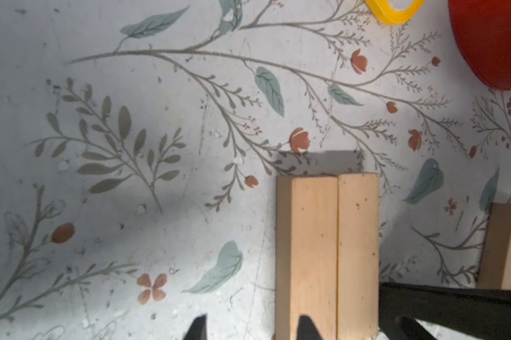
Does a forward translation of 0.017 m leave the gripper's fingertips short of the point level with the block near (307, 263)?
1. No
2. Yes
2.
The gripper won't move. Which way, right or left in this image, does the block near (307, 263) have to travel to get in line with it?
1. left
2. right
1.
